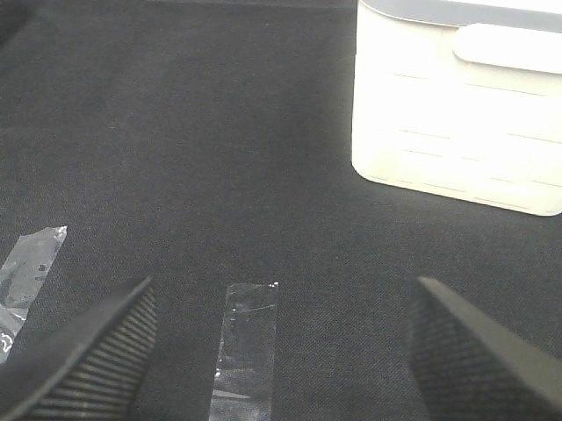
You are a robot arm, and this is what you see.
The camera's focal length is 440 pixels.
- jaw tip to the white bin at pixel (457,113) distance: 29.5 centimetres
